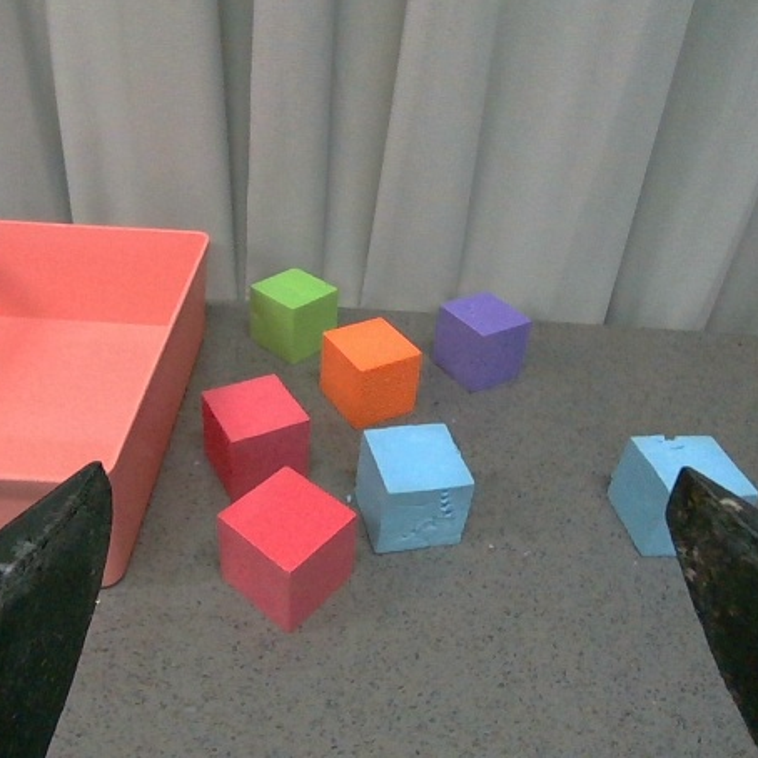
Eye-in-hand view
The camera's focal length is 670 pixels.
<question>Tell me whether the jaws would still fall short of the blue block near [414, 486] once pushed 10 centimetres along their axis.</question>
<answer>Yes</answer>
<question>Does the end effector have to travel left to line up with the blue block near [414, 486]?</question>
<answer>No</answer>
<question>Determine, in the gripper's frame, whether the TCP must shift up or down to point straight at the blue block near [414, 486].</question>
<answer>Down</answer>
